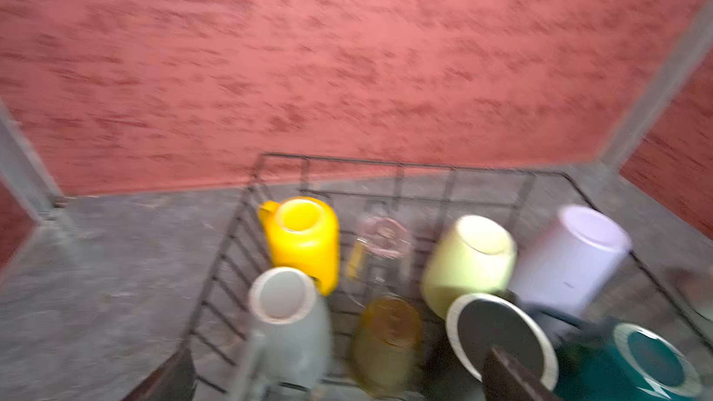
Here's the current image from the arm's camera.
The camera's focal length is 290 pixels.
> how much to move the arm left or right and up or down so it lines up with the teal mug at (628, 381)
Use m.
Correction is 0.211 m right and 0.119 m down.
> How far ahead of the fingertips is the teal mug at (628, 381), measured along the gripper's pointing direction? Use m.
Estimated 0.070 m.
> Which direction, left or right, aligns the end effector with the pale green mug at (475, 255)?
Right.
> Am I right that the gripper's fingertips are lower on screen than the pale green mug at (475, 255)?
Yes.
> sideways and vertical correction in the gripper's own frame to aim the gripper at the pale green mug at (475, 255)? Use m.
Move the gripper 0.139 m right and 0.093 m down.
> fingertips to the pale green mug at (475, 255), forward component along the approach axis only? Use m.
0.176 m from the fingertips.
